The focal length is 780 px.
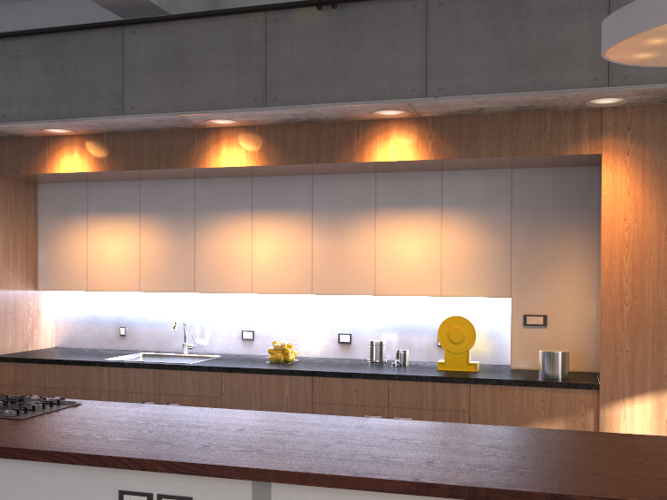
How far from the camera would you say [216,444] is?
3.36m

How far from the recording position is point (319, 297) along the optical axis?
6074 mm

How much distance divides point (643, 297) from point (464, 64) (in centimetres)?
174

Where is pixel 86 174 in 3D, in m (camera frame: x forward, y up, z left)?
(5.96, 0.57, 1.87)

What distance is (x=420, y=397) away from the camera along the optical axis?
16.5 feet

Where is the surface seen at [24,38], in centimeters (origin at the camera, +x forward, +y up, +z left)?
(541, 144, 211)

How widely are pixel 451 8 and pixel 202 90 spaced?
63.7 inches

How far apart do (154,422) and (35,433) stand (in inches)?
21.7

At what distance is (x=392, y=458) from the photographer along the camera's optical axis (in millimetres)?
3134

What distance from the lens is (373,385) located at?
5.12 m

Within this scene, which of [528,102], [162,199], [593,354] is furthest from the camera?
[162,199]

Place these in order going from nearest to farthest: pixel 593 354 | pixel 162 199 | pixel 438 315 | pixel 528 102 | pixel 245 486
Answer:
pixel 245 486, pixel 528 102, pixel 593 354, pixel 438 315, pixel 162 199

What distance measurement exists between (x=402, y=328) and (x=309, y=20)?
7.70 feet

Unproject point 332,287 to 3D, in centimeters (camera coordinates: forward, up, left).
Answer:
(580, -28, 1)

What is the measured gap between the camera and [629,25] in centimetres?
313

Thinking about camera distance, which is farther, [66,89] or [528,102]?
[66,89]

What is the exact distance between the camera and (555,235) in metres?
5.34

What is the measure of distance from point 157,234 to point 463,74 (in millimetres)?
2886

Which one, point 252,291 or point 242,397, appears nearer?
point 242,397

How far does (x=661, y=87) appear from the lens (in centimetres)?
420

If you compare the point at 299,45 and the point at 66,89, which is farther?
the point at 66,89

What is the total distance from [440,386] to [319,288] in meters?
1.29

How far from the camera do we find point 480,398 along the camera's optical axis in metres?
4.92
